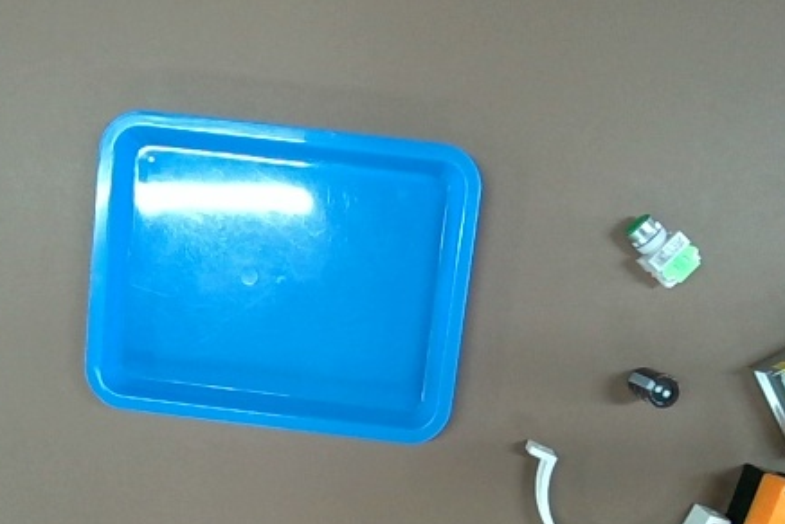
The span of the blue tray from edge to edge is 33.2 centimetres.
